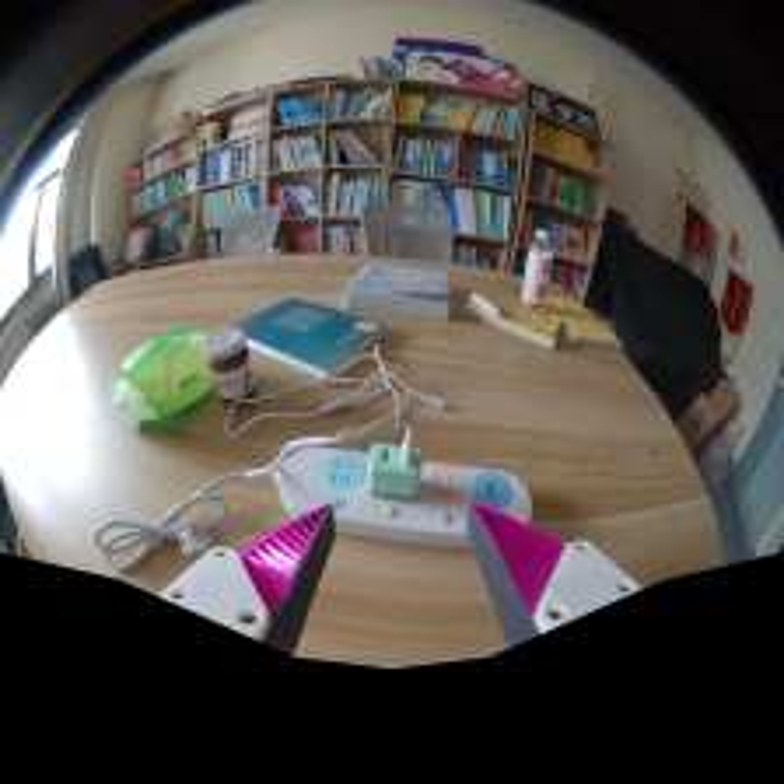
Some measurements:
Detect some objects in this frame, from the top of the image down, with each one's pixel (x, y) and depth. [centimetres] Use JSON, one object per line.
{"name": "wooden bookshelf", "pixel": [183, 208], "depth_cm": 164.6}
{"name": "gray chair", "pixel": [393, 229], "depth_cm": 129.1}
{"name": "gray chair", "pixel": [250, 232], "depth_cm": 163.0}
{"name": "wooden bookshelf", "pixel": [495, 253], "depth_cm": 178.7}
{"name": "white plastic bottle", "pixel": [540, 257], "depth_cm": 58.6}
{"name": "gray book stack", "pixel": [376, 288], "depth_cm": 60.2}
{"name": "yellow book", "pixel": [509, 313], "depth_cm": 61.1}
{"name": "yellow book", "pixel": [579, 323], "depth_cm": 64.0}
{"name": "teal book", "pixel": [316, 341], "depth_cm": 46.5}
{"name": "brown jar", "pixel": [225, 351], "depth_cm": 31.6}
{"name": "green plastic bag", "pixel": [169, 372], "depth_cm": 32.6}
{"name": "white charging cable", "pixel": [383, 383], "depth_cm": 42.2}
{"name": "green charger", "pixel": [390, 477], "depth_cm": 23.3}
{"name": "white power strip", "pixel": [313, 477], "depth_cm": 26.1}

